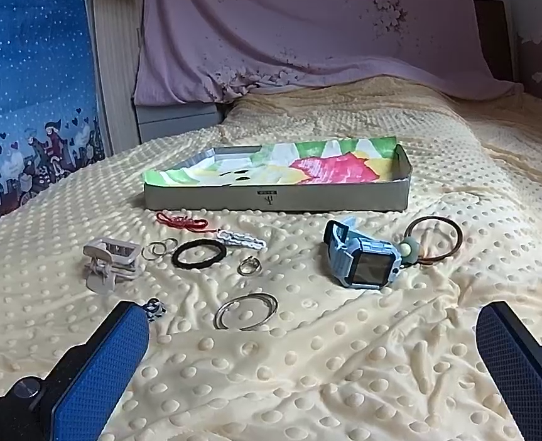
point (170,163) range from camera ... 736 mm
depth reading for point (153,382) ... 219 mm
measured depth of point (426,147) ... 687 mm
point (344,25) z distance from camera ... 1709 mm
